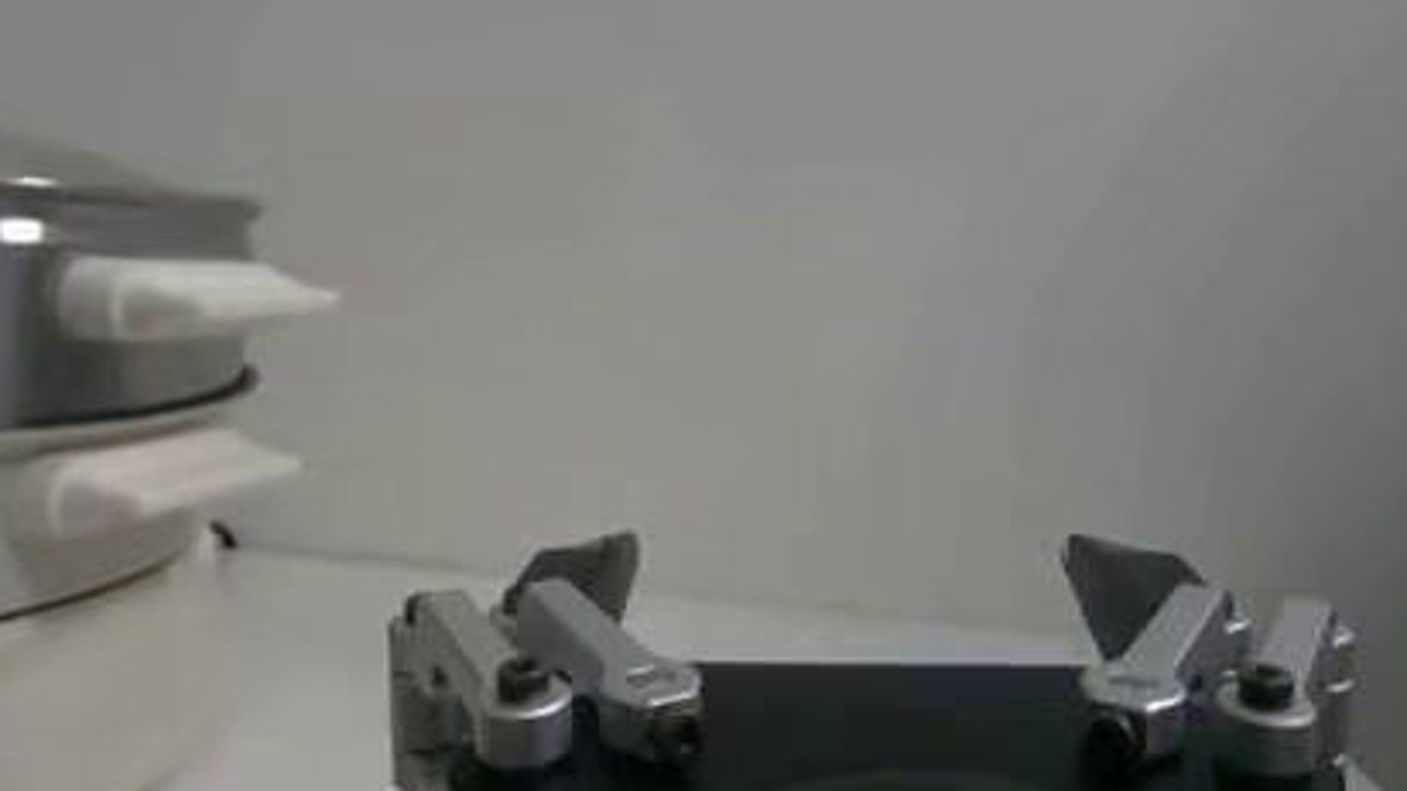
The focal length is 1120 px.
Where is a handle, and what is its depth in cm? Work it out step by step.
Pixel: (100, 491)
Endpoints: (14, 507), (293, 456)
Apparent span = √((293 − 14)² + (507 − 456)²) = 284 px
Real span ≈ 9.1 cm
Depth = focal length × real span ÷ apparent span = 1120 × 9.1 ÷ 284 = 35.9 cm
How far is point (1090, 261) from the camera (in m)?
0.708
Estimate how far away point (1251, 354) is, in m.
0.715
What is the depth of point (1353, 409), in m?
0.719
